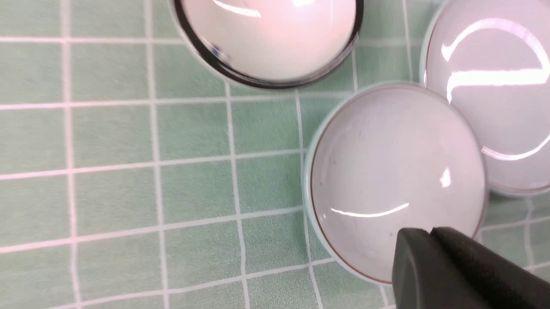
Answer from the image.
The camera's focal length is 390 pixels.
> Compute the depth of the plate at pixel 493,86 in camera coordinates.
33.6 cm
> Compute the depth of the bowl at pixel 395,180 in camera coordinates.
30.6 cm
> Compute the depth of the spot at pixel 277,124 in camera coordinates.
28.3 cm
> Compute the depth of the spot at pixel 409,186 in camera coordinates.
30.8 cm
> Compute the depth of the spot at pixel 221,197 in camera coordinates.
26.4 cm
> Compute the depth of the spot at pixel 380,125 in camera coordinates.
30.4 cm
